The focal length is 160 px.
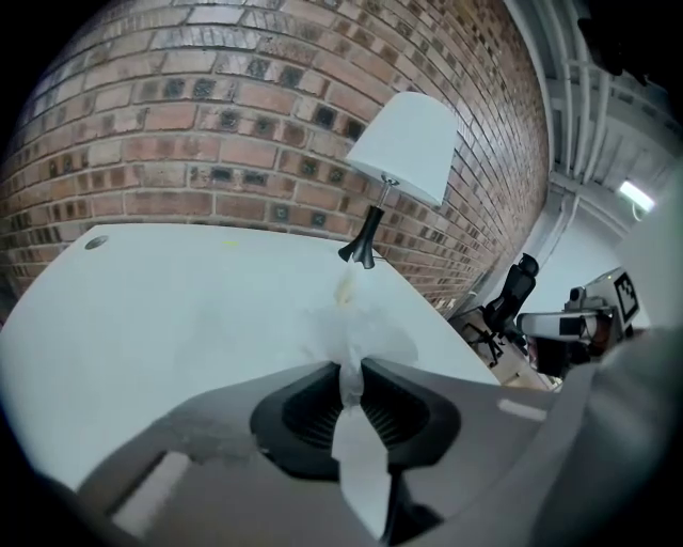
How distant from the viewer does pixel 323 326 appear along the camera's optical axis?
0.614 feet

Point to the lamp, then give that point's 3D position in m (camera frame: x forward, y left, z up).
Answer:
(401, 161), at (0.209, -0.085, 0.180)

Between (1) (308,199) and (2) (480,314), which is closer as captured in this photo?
(1) (308,199)

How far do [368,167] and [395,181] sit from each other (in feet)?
0.314

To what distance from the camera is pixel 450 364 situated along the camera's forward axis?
0.210 meters

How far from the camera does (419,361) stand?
7.64 inches

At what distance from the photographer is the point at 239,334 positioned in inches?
5.73

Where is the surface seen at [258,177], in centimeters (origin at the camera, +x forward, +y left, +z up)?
(29.3, 19.0, 22.1)

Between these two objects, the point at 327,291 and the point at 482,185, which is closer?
the point at 327,291

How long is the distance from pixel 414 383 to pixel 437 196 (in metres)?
0.288

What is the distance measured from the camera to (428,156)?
0.209 meters

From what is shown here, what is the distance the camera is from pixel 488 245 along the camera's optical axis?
101.6 cm

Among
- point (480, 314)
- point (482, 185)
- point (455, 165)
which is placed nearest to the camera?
point (455, 165)

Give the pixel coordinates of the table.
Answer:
[161,310]

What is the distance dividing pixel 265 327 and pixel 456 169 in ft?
2.484

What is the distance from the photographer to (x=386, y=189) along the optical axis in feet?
1.033

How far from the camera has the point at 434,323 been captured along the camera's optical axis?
29.1 centimetres

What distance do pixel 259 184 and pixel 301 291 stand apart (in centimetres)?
26.7

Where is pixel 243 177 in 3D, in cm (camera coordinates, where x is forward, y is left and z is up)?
(27.9, 21.9, 21.7)
